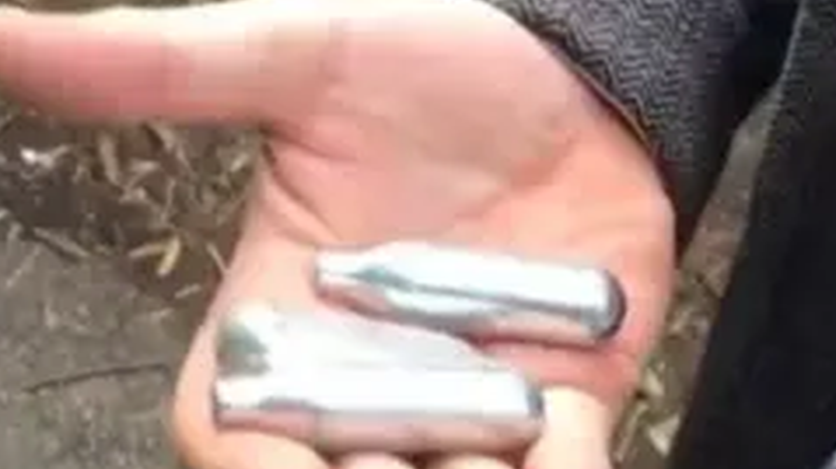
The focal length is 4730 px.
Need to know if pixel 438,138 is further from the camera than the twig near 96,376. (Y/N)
N
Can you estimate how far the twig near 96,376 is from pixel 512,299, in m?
about 0.780m
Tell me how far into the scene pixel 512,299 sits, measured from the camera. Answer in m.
about 0.916m
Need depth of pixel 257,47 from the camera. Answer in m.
about 0.898m
